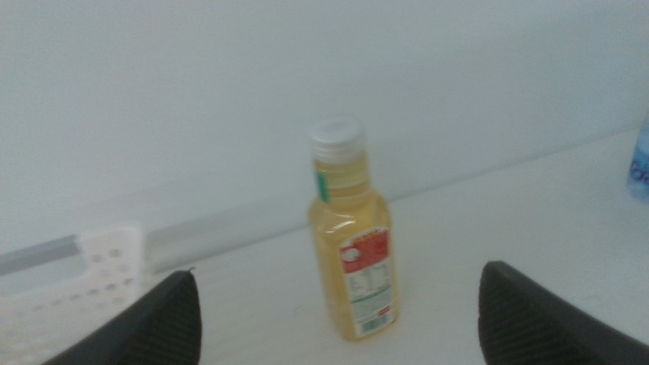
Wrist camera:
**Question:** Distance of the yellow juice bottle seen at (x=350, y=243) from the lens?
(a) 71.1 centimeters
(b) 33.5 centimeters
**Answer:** (b)

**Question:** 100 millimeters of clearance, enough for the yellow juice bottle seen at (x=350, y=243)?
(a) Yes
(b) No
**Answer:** (a)

